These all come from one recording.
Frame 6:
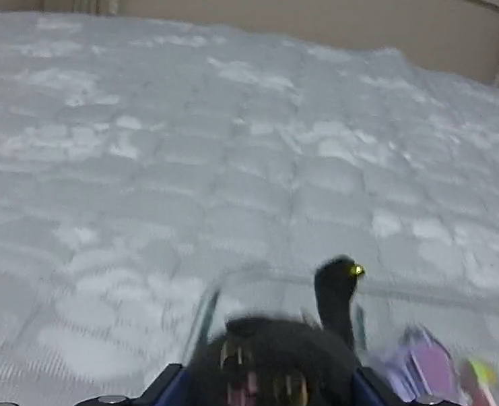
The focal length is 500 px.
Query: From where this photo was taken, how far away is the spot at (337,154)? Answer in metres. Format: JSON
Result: {"result_m": 0.55}
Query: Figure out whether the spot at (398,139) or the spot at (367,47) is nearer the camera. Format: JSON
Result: {"result": "spot at (398,139)"}
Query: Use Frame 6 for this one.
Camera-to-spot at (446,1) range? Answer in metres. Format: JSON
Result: {"result_m": 1.83}
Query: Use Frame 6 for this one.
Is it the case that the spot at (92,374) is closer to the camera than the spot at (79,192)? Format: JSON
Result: {"result": true}
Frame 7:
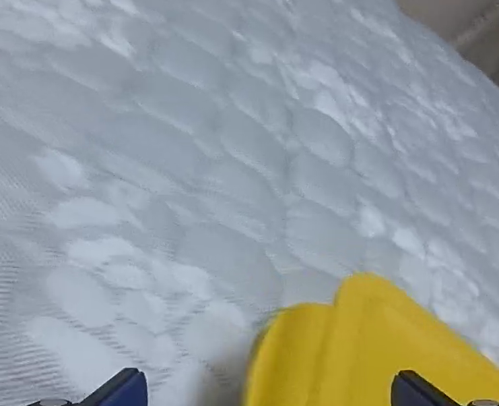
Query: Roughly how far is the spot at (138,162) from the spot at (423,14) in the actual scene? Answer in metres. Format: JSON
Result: {"result_m": 1.88}
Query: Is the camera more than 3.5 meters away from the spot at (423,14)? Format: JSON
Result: {"result": false}
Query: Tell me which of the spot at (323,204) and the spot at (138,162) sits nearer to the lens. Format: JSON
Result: {"result": "spot at (138,162)"}
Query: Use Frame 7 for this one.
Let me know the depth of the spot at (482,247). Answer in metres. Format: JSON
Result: {"result_m": 0.51}
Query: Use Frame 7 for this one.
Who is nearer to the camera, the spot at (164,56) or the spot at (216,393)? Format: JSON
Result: {"result": "spot at (216,393)"}
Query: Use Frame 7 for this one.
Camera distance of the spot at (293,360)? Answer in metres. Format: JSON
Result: {"result_m": 0.19}
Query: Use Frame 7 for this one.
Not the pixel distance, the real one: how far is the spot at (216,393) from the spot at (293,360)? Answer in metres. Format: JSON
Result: {"result_m": 0.07}
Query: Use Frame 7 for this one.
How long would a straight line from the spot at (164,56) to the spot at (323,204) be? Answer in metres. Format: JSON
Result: {"result_m": 0.18}
